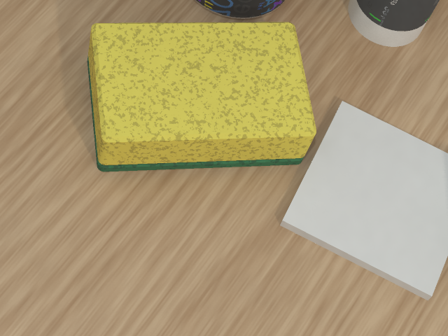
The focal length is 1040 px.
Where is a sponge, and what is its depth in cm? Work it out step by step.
Pixel: (198, 95)
Opposite edges: (90, 97), (307, 89)
Size in the image = sqrt((307 - 90)^2 + (97 - 89)^2) = 217 px
Real size: about 11.0 cm
Distance = focal length * real size / size in the image = 1040 * 11.0 / 217 = 52.7 cm
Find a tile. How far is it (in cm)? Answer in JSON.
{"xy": [376, 201], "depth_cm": 53.3}
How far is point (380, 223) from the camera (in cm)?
52.7
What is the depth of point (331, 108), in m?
0.563
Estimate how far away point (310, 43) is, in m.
0.582
